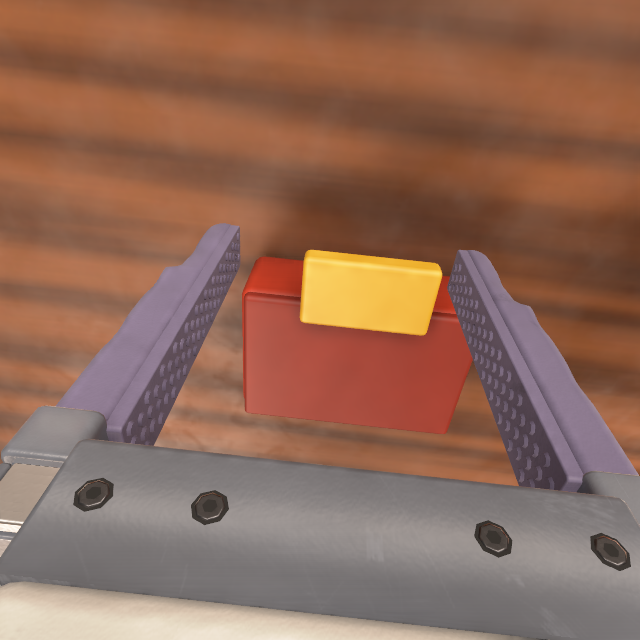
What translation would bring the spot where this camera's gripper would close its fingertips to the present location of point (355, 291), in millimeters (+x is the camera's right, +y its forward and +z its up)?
(8, 56, -9)

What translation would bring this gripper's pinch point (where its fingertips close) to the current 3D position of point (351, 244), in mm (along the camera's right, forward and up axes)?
(10, 109, 24)

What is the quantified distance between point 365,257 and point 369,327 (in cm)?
3.9

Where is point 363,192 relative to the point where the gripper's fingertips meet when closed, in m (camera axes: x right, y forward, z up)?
(0.016, 0.090, 0.051)

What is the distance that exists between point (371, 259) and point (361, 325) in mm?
37

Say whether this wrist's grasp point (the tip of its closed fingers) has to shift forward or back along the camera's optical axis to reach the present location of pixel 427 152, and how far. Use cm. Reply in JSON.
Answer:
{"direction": "forward", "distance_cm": 7.6}

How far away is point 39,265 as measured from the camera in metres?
0.299

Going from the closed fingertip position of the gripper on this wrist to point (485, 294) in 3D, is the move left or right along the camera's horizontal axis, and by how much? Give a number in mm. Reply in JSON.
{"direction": "right", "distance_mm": 41}

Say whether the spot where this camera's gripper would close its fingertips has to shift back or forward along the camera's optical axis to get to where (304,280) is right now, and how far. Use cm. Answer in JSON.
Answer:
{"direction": "forward", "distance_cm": 5.5}

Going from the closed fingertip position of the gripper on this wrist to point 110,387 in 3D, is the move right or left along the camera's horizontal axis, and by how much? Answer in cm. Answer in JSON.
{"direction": "left", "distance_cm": 5.1}

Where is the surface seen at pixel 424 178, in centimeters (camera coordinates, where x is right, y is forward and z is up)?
(6.0, 25.0, 8.1)

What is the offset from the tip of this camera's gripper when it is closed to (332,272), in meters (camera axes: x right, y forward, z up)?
(-0.004, 0.051, 0.000)

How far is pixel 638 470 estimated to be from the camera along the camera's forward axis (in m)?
0.374

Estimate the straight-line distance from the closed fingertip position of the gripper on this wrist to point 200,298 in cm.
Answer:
6.6

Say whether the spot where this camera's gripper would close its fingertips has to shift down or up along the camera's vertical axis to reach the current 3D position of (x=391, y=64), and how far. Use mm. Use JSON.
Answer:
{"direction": "up", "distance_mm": 105}

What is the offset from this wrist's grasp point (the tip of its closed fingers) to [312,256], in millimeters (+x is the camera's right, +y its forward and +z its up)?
(-14, 50, 8)

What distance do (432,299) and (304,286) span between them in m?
0.066

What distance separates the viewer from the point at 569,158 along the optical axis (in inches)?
9.41

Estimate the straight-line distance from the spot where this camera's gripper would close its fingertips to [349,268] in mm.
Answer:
50

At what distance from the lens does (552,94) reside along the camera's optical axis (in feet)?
0.731
